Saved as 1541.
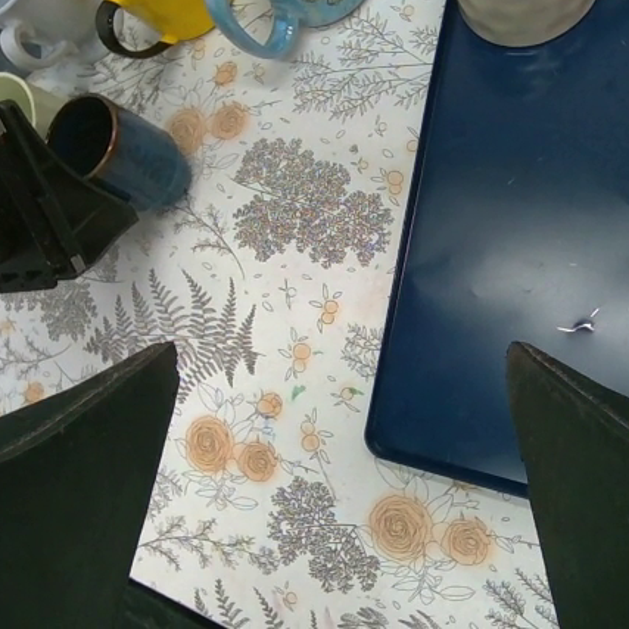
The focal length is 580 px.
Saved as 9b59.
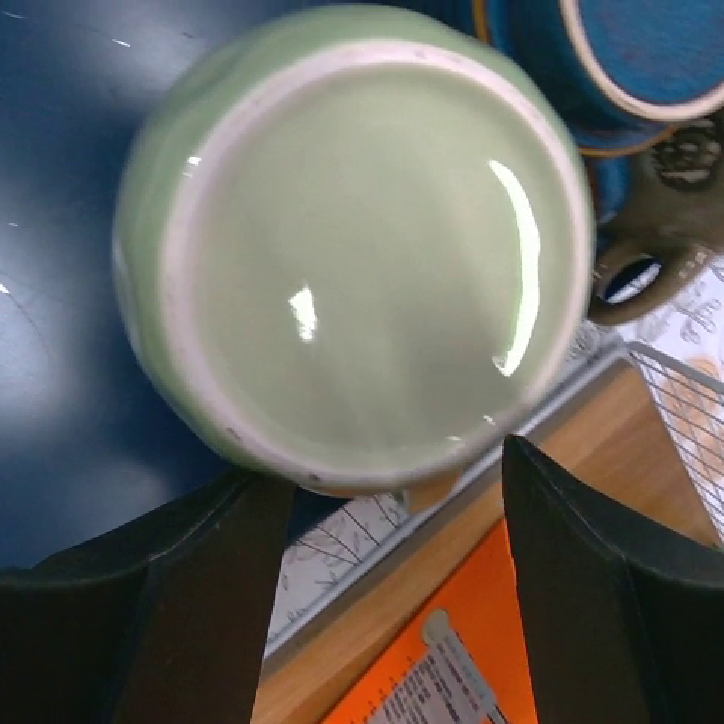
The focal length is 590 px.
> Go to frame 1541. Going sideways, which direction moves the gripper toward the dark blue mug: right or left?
left
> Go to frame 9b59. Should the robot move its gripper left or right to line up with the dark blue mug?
right
